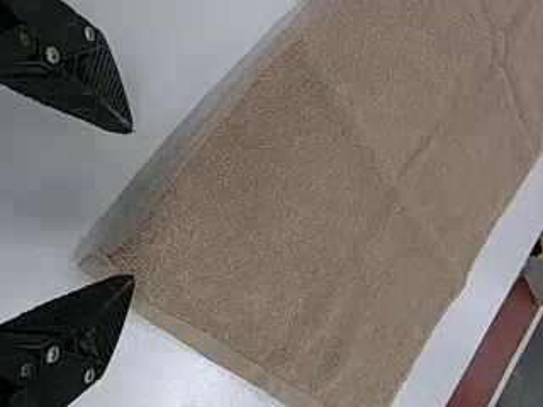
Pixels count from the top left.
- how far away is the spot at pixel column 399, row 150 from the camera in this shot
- 12.8 inches
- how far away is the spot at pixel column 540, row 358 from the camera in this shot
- 110.3 inches
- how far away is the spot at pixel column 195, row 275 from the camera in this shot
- 9.6 inches
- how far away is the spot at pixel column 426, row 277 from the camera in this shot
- 14.7 inches
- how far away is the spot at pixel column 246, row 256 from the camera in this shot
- 10.3 inches
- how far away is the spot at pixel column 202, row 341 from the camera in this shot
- 10.1 inches
